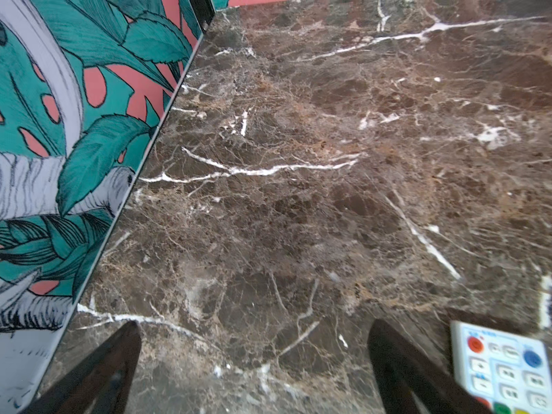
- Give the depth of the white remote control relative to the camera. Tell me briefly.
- It's 16.2 centimeters away.
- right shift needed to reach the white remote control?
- Yes.
